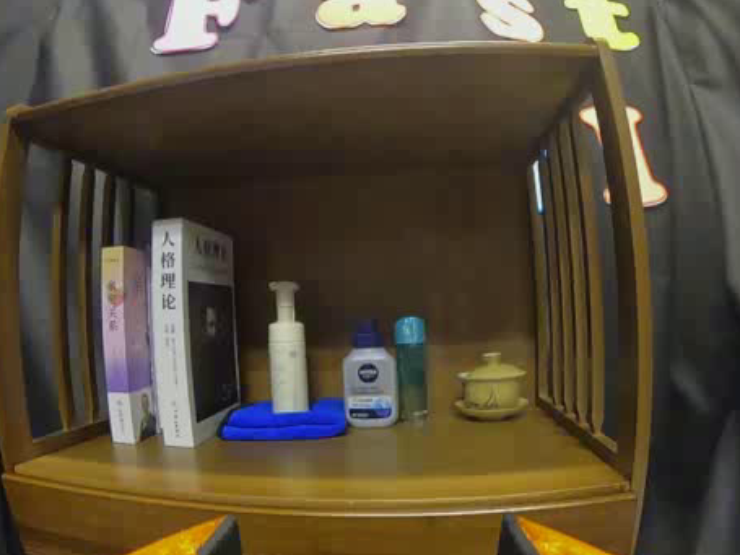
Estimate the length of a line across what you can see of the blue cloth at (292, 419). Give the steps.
Physical size: about 13.2 cm
Opposite edges: (224, 422), (344, 417)
Apparent size = sqrt((344 - 224)^2 + (422 - 417)^2) = 120 px
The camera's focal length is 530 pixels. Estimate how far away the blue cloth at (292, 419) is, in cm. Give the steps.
Distance from the camera = focal length * physical size / apparent size = 530 * 13.2 / 120 = 58.3 cm
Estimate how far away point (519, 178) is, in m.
0.70
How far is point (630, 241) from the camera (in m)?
0.35
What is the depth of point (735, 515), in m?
0.86
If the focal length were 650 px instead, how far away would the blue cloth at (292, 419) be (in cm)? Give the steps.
Distance from the camera = focal length * physical size / apparent size = 650 * 13.2 / 120 = 71.5 cm
